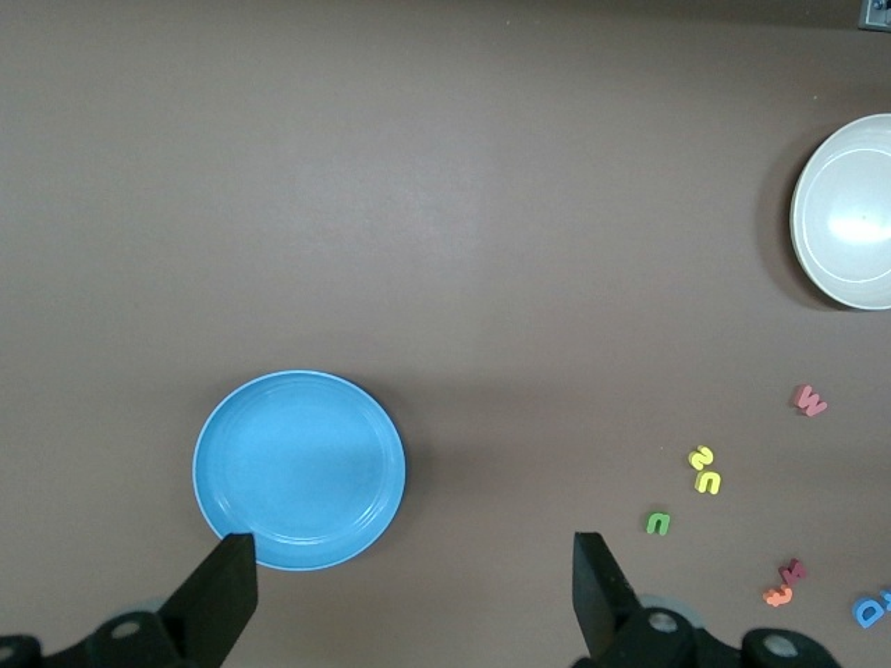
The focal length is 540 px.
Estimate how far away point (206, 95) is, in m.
0.490
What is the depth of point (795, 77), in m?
0.546
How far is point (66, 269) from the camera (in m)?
0.494
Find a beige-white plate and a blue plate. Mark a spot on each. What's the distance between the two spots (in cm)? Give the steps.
Beige-white plate: at (849, 209), depth ≈ 56.1 cm
Blue plate: at (300, 469), depth ≈ 53.3 cm
Offset across the image ≈ 62.8 cm
Depth offset = 56.1 - 53.3 = 2.8 cm
Distance = √(offset across the image² + depth offset²) = √(62.8² + 2.8²) = 62.9 cm
